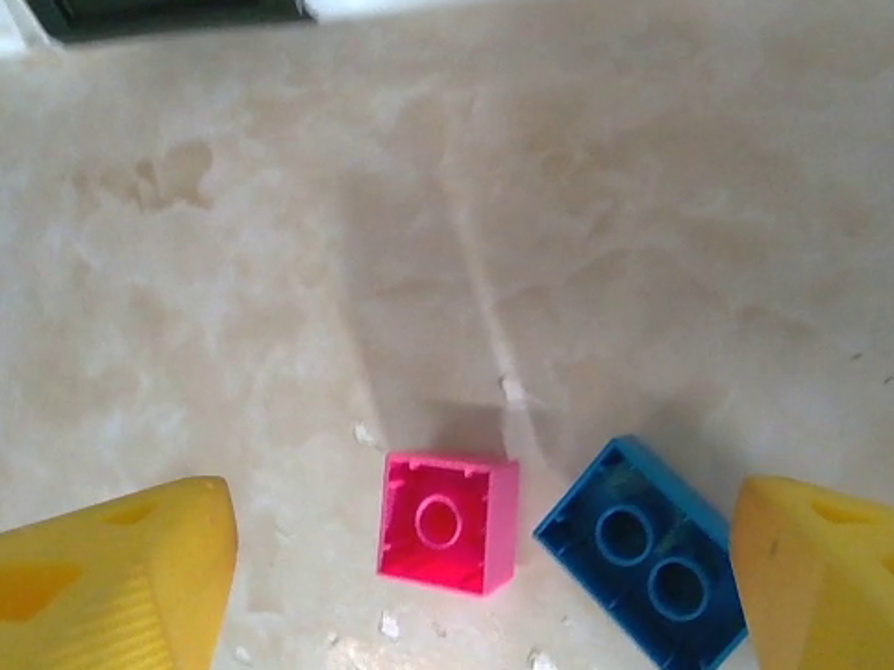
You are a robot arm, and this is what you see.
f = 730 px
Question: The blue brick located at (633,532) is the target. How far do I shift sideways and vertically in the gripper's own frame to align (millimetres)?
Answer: right 36 millimetres, down 64 millimetres

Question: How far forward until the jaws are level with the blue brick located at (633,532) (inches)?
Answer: about 2.2 inches

